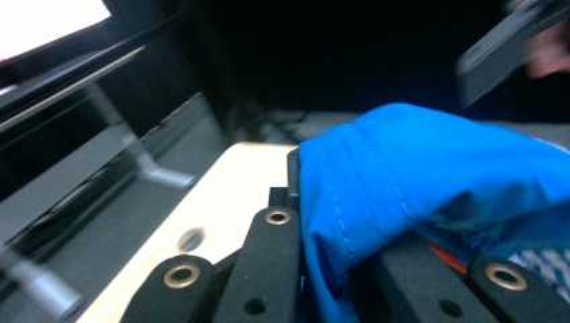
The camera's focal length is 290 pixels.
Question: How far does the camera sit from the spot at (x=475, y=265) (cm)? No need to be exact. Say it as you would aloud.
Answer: Six centimetres.

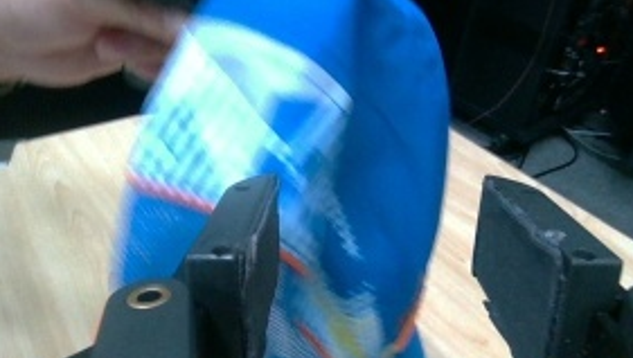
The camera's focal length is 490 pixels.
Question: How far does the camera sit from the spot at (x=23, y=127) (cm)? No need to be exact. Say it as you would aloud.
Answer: One hundred twenty-eight centimetres.

